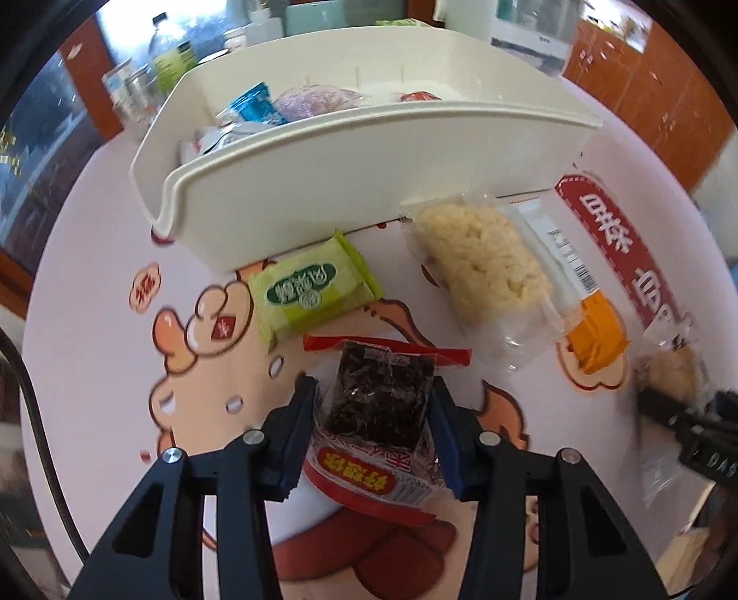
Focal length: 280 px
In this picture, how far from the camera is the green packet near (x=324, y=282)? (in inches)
about 5.7 inches

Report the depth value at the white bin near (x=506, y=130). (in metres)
about 0.120 metres

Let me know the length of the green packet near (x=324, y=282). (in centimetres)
about 6.4 centimetres

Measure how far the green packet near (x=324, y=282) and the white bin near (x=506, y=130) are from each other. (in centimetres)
about 13.4 centimetres

